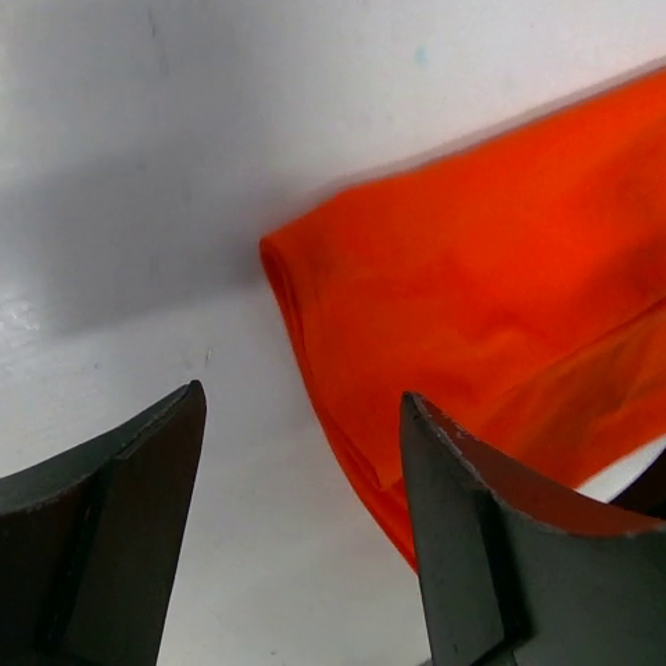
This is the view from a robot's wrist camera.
Along the approach axis, how far is the cloth @ column 536, row 280 ahead of the jaws?
around 88 millimetres
Which side would I find the cloth @ column 536, row 280 on relative to my fingers, left or right?
right
